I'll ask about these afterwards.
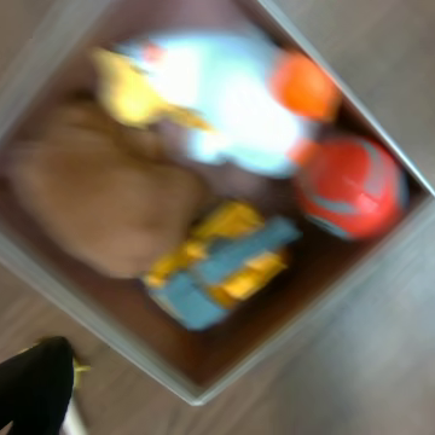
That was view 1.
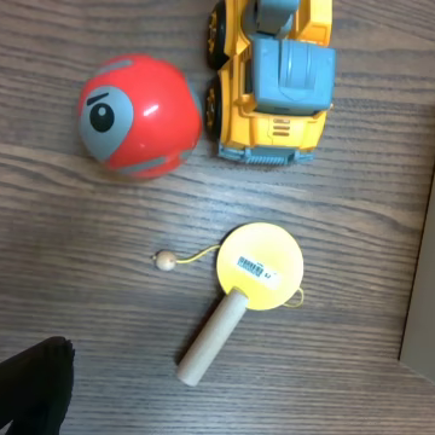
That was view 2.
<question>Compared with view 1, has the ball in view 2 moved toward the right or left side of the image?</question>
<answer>left</answer>
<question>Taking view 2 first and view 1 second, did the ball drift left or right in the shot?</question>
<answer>right</answer>
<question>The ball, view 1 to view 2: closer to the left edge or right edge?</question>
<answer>left edge</answer>
